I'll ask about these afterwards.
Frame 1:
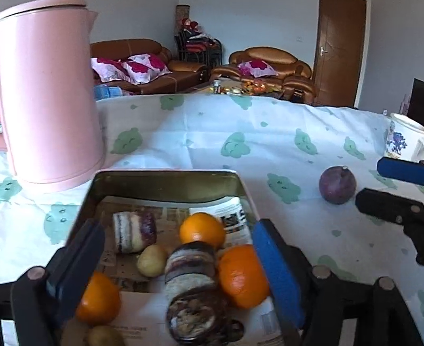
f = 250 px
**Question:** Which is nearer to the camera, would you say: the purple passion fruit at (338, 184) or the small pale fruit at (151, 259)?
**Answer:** the small pale fruit

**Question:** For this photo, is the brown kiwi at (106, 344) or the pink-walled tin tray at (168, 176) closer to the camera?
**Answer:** the brown kiwi

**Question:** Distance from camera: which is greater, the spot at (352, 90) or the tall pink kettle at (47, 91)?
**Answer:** the spot at (352, 90)

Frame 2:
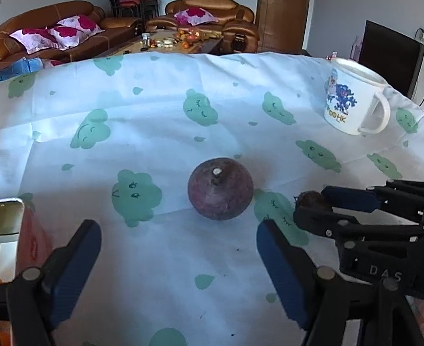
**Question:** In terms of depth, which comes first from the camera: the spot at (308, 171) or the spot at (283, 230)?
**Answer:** the spot at (283, 230)

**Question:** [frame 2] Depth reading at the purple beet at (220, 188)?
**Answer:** 17.7 cm

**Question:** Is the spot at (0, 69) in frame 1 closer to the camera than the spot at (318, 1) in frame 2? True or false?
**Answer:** true

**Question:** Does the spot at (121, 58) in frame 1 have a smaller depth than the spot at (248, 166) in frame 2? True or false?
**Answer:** false

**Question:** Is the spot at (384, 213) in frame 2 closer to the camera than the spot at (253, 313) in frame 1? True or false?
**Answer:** false

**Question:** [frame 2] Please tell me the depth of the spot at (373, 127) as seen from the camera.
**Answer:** 31.8 cm

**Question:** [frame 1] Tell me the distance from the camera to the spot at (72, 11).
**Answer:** 19.3 cm

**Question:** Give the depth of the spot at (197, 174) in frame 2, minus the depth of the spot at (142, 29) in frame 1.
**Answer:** -304.7 cm

